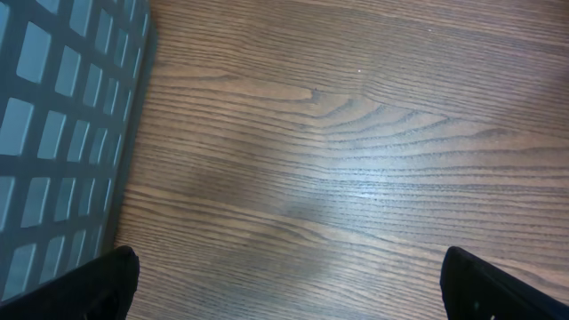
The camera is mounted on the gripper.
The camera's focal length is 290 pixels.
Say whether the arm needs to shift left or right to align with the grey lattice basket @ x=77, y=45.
left
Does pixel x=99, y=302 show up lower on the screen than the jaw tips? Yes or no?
yes
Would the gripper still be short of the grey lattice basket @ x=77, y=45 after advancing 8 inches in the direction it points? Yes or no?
no
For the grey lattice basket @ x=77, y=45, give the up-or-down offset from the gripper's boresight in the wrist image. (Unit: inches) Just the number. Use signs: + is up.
+2.3
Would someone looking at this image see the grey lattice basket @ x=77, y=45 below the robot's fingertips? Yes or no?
no
